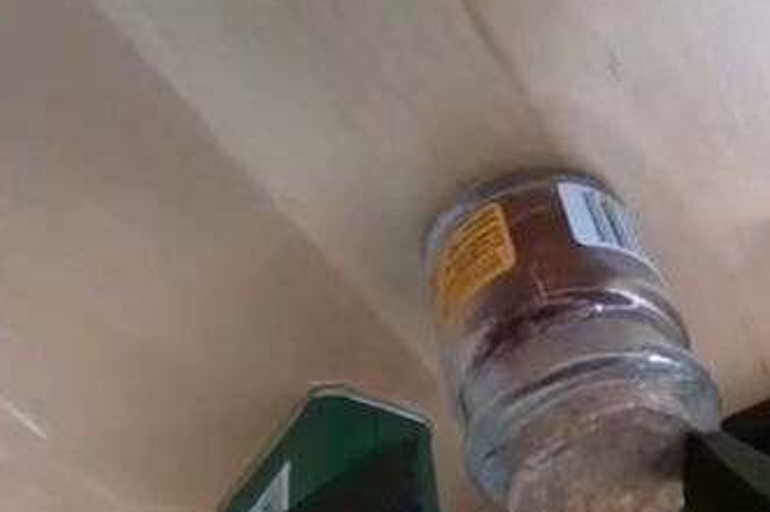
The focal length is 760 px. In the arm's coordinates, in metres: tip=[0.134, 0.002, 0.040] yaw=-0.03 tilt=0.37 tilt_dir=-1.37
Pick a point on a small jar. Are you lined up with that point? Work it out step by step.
Small jar: pixel (578, 382)
Spot straight below the gripper: (563, 461)
Error right in the picture: about 0.002 m
Error up in the picture: about 0.012 m
Picture right, in the arm's axes = (cos(yaw), sin(yaw)) = (cos(-0.03), sin(-0.03)) = (1.000, -0.030)
Picture up, in the arm's axes = (-sin(yaw), cos(yaw)) = (0.030, 1.000)
Move = error right * picture right + error up * picture up = 0.002 * (1.000, -0.030) + 0.012 * (0.030, 1.000) = (0.002, 0.012) m
Target = tip + move = (0.134, 0.002) + (0.002, 0.012) = (0.136, 0.014) m
Distance to move = sqrt(0.002^2 + 0.012^2) = 0.012 m
Lined up (within 0.02 m)? 0.012 < 0.02, so yes
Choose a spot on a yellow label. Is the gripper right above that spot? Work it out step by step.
Yellow label: pixel (475, 261)
Spot straight below the gripper: (563, 461)
Error right in the picture: about -0.009 m
Error up in the picture: about 0.012 m
Picture right, in the arm's axes = (cos(yaw), sin(yaw)) = (cos(-0.03), sin(-0.03)) = (1.000, -0.030)
Picture up, in the arm's axes = (-sin(yaw), cos(yaw)) = (0.030, 1.000)
Move = error right * picture right + error up * picture up = -0.009 * (1.000, -0.030) + 0.012 * (0.030, 1.000) = (-0.009, 0.012) m
Target = tip + move = (0.134, 0.002) + (-0.009, 0.012) = (0.125, 0.014) m
Distance to move = sqrt((-0.009)^2 + 0.012^2) = 0.015 m
Lined up (within 0.02 m)? 0.015 < 0.02, so yes
